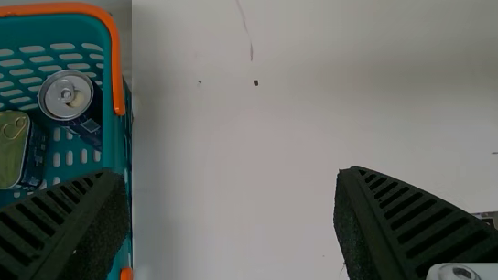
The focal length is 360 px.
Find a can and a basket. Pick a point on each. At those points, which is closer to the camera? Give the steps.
Can: at (14, 145), depth ≈ 44.2 cm
Basket: at (14, 45), depth ≈ 37.3 cm
Comparison: 37.3 < 44.2
Closer: basket
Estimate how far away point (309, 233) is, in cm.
32.9
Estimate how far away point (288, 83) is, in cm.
36.9
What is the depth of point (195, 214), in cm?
33.3
